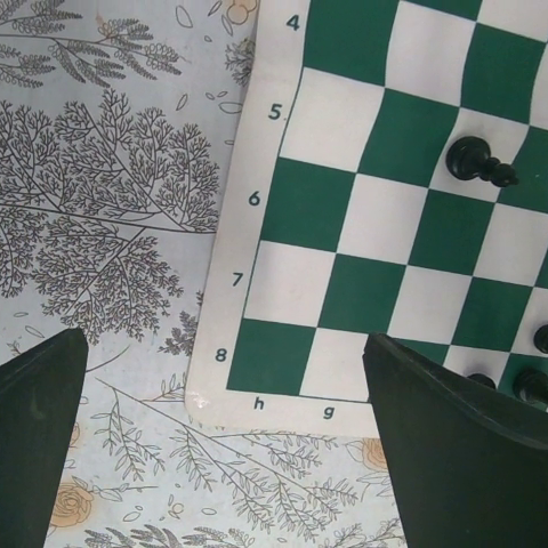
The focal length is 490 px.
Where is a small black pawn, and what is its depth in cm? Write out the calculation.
Position in the image: (472, 162)
Opposite edges: (446, 154), (512, 167)
Size in pixels = sqrt((512 - 446)**2 + (167 - 154)**2) = 67 px
Physical size ~ 2.8 cm
Distance = focal length * physical size / size in pixels = 490 * 2.8 / 67 = 20.5 cm
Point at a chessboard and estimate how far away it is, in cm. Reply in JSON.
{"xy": [368, 244], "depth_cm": 22.9}
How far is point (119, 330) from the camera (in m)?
0.221
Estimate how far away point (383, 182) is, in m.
0.222
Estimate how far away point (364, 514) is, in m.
0.274
